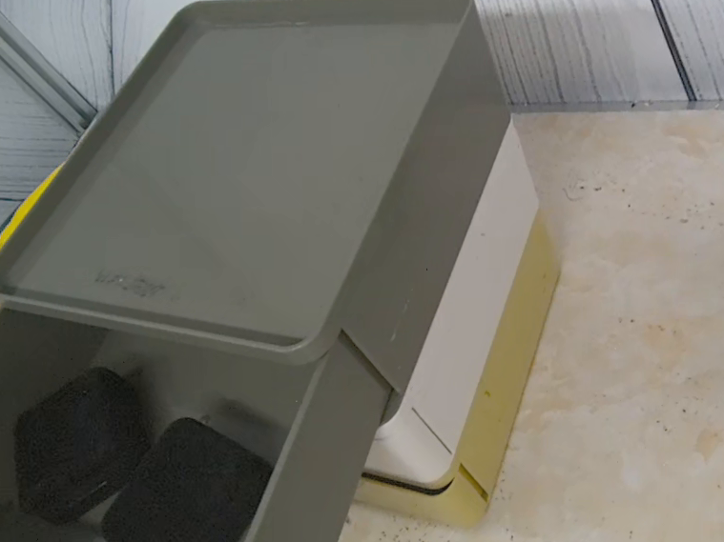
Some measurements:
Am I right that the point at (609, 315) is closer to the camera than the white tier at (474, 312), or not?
no
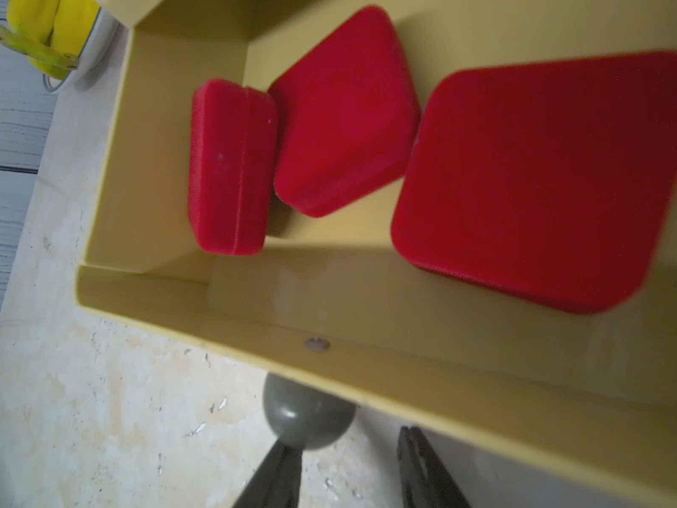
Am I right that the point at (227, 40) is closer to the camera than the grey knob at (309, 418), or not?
no
